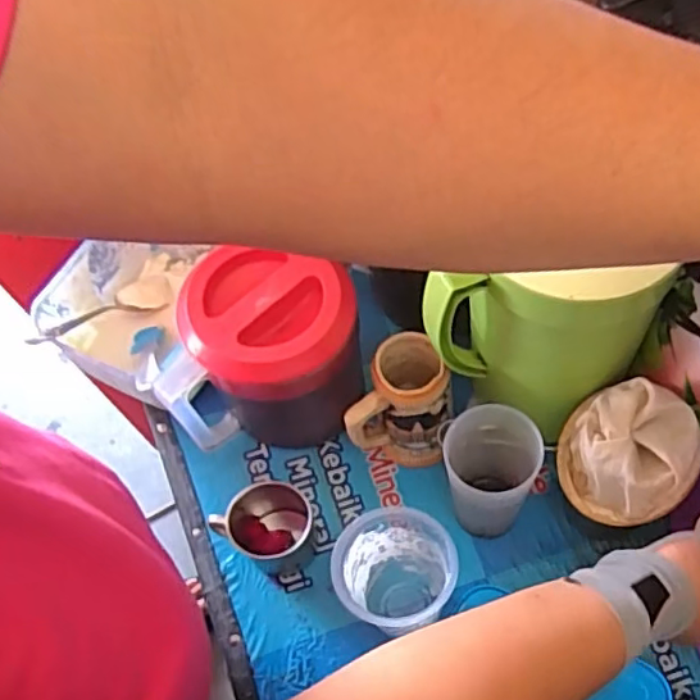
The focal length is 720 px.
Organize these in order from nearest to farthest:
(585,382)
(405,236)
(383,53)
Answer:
(383,53), (405,236), (585,382)

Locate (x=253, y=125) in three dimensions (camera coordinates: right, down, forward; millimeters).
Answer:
(-24, -61, 239)

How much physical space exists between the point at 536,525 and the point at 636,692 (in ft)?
0.569

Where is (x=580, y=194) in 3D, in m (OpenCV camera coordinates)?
(0.076, -0.047, 0.238)

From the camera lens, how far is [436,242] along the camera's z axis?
0.848 ft

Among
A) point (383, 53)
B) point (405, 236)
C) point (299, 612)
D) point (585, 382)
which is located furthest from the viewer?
point (299, 612)

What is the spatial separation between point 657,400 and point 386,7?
0.372 meters

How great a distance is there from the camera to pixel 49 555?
12.16 inches

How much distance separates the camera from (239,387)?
59.7 centimetres

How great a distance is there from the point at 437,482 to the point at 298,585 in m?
0.159

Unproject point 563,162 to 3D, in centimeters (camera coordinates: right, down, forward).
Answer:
(6.9, -5.5, 23.4)

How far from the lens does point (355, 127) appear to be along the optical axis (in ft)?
0.764

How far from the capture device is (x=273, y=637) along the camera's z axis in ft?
1.994

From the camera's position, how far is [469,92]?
23.0cm

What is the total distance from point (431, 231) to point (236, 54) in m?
0.073

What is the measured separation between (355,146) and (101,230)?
0.292 ft

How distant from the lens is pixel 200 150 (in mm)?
242

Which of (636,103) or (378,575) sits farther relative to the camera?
(378,575)

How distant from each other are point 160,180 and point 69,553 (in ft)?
0.543

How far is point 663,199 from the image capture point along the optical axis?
23.8 cm

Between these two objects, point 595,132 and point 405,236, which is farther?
point 405,236

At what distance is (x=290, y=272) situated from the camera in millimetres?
628

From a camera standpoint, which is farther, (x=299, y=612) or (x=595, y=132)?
(x=299, y=612)
